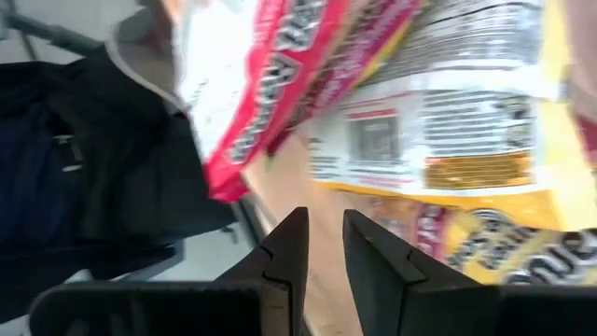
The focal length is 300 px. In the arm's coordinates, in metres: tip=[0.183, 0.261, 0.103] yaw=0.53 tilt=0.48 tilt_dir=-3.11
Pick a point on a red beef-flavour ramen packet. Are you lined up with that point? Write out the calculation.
Red beef-flavour ramen packet: at (254, 45)
Going straight down, the gripper lands at: (361, 193)
Error right in the picture ≈ -0.018 m
Error up in the picture ≈ 0.059 m
Picture right, in the arm's axes = (cos(yaw), sin(yaw)) = (cos(0.53), sin(0.53)) = (0.863, 0.506)
Picture up, in the arm's axes = (-sin(yaw), cos(yaw)) = (-0.506, 0.863)
Move = error right × picture right + error up × picture up = -0.018 × (0.863, 0.506) + 0.059 × (-0.506, 0.863) = (-0.045, 0.042) m
Target = tip + move = (0.183, 0.261) + (-0.045, 0.042) = (0.138, 0.303) m
Length of the move = √((-0.045)² + 0.042²) = 0.062 m
Lined up (within 0.02 m)? 0.062 ≥ 0.02, so no
